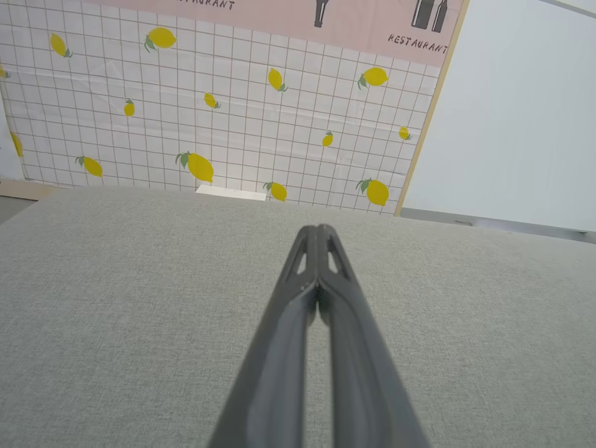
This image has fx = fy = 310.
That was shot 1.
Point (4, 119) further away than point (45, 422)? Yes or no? yes
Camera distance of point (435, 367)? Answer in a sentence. In camera coordinates, point (435, 367) has a depth of 26.3 cm.
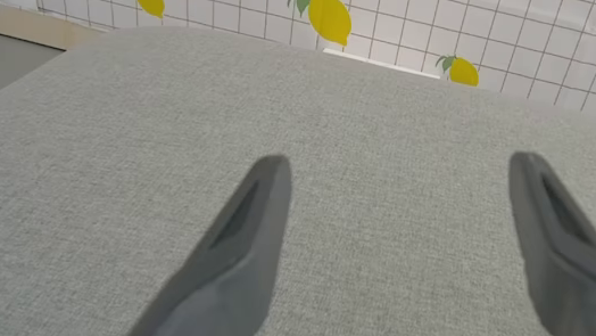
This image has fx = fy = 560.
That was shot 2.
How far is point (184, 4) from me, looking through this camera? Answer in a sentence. Seen from the camera, point (184, 4) lies at a depth of 103.8 cm.
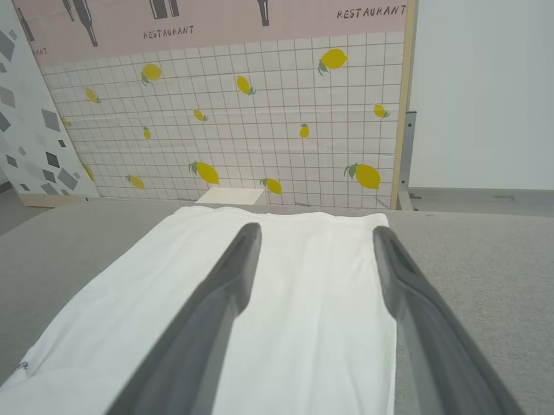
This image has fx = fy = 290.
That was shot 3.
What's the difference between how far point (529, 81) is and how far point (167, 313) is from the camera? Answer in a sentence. The distance from the camera to point (529, 81) minus the distance to point (167, 313) comes out to 43.7 cm.
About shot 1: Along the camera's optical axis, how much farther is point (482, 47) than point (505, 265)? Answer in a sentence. The distance from the camera to point (482, 47) minus the distance to point (505, 265) comes out to 50.5 cm.
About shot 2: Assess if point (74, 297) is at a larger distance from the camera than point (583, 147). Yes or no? no
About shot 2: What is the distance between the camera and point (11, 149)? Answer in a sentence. Judging by eye, point (11, 149) is 34.3 cm from the camera.
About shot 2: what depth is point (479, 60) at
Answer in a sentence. Judging by eye, point (479, 60) is 93.2 cm from the camera.
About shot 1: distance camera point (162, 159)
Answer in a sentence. In camera coordinates, point (162, 159) has a depth of 95.1 cm.
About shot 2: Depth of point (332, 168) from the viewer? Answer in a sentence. The z-distance from the camera to point (332, 168) is 33.7 cm.
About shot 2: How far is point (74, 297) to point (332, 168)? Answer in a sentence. Point (74, 297) and point (332, 168) sit about 15.1 cm from each other.
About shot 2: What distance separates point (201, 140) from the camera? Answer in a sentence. Relative to the camera, point (201, 140) sits at a depth of 35.5 cm.
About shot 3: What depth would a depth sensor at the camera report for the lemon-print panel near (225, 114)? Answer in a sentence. From the lens, the lemon-print panel near (225, 114) is about 94.8 cm away.
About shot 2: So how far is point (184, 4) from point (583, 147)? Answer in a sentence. Between point (184, 4) and point (583, 147), the distance is 82.7 cm.
